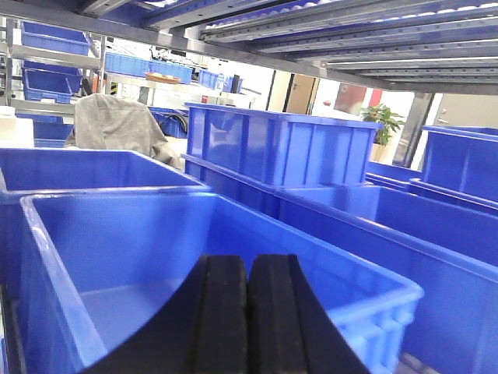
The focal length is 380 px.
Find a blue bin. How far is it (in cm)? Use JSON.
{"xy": [288, 149], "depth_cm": 83.3}
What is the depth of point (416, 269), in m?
0.551
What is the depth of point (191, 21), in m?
0.864
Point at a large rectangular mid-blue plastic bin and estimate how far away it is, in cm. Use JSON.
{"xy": [29, 171], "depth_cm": 93.4}
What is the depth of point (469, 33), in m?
0.757
